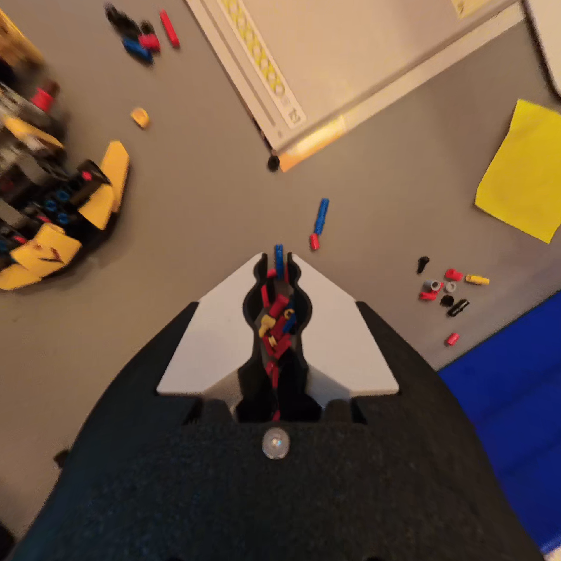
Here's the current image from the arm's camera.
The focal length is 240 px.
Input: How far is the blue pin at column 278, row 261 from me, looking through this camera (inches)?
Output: 6.3 in
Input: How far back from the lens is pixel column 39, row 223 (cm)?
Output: 11.7 cm
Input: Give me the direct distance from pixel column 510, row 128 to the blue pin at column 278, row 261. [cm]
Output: 18.8 cm
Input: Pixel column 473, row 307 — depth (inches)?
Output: 7.3 in
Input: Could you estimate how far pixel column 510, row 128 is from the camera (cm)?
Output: 16.5 cm
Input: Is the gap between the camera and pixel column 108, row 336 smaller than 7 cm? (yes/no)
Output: no
